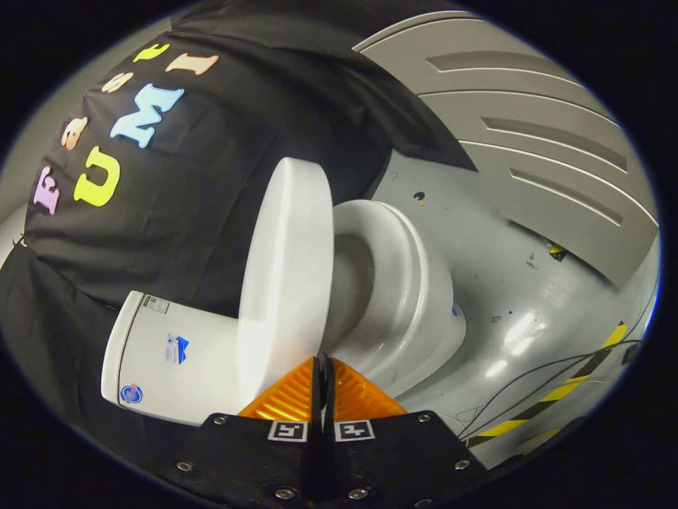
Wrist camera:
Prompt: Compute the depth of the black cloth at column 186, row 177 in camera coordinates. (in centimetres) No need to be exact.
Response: 82

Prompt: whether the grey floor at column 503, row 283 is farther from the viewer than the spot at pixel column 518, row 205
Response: Yep

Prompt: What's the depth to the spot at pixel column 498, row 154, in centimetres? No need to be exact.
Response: 27

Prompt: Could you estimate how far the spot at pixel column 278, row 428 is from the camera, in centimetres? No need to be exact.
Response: 6

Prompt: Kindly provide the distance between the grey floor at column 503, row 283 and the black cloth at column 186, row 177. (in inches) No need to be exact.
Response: 50

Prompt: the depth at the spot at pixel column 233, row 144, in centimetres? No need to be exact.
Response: 85

